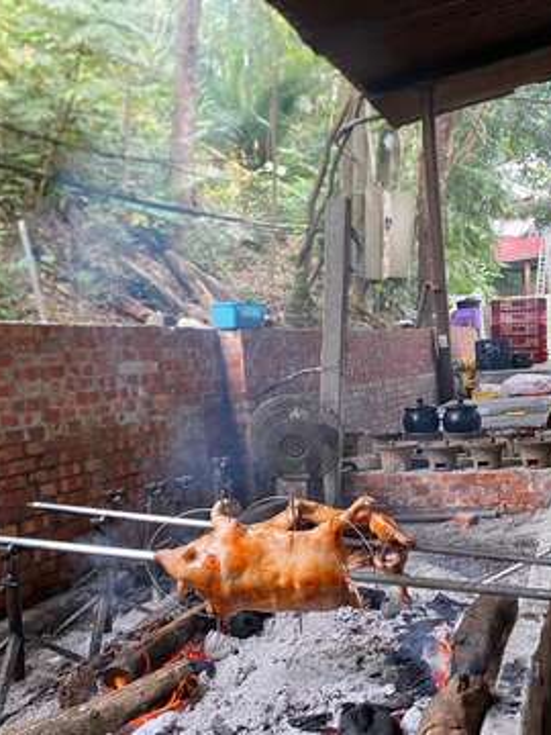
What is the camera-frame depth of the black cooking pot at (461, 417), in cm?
626.6
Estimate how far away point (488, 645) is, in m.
3.143
